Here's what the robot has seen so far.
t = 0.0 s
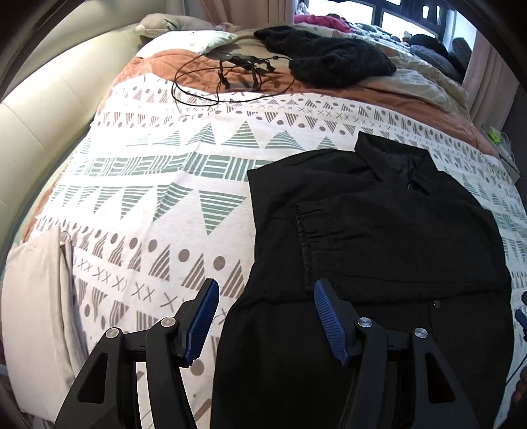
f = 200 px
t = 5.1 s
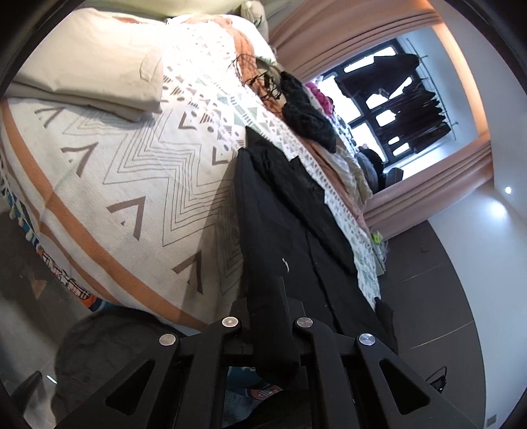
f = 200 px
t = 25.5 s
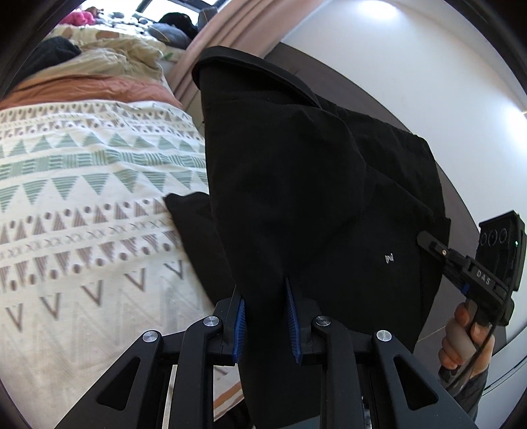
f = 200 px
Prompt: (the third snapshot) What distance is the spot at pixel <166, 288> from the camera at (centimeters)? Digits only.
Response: 30.2

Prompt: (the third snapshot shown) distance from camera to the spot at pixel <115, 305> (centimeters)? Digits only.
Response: 22.5

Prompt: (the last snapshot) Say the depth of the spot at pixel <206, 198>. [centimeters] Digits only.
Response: 41.3

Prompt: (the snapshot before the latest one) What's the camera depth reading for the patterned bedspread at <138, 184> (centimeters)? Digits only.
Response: 16.6

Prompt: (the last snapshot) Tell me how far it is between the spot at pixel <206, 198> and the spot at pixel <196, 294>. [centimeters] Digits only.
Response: 19.8

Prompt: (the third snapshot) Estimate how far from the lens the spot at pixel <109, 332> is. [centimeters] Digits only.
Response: 19.4

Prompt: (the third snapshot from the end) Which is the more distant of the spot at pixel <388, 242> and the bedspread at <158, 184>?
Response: bedspread at <158, 184>

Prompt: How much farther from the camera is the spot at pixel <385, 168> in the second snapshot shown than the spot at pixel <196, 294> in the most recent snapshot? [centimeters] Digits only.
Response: 213.2

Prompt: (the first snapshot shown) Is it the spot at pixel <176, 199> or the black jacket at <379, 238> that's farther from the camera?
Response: spot at pixel <176, 199>

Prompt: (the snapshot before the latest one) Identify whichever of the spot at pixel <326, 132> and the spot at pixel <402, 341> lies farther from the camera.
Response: spot at pixel <402, 341>

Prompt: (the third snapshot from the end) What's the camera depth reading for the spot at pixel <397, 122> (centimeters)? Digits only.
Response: 39.2

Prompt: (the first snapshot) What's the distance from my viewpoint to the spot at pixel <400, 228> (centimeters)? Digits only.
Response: 21.5

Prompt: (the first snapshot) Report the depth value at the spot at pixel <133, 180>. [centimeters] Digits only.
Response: 29.8

